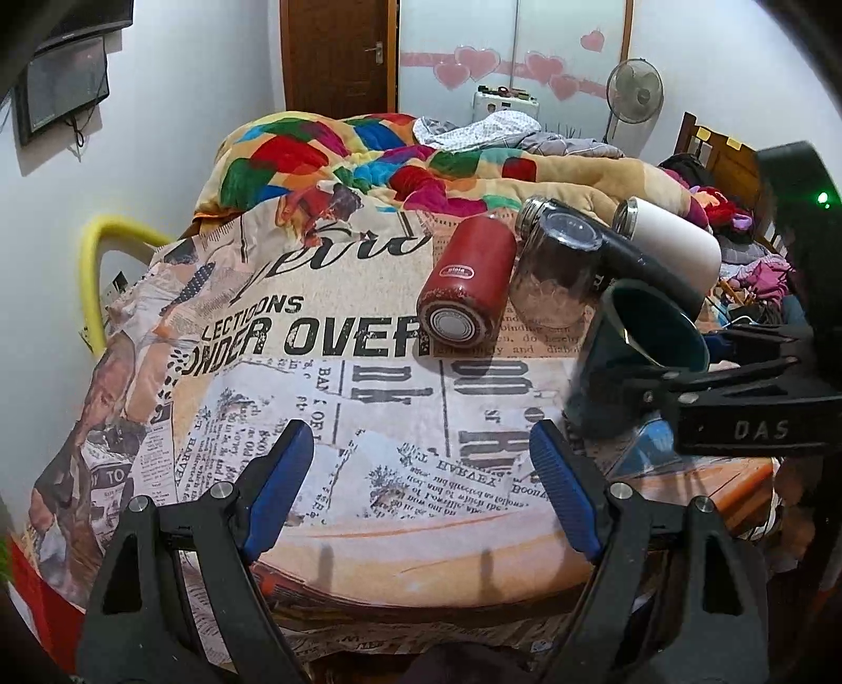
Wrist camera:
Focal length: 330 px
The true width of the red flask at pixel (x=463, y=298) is 57 mm.
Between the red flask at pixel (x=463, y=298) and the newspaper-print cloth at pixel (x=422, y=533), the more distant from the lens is the red flask.
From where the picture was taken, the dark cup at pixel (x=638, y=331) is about 170 mm away.
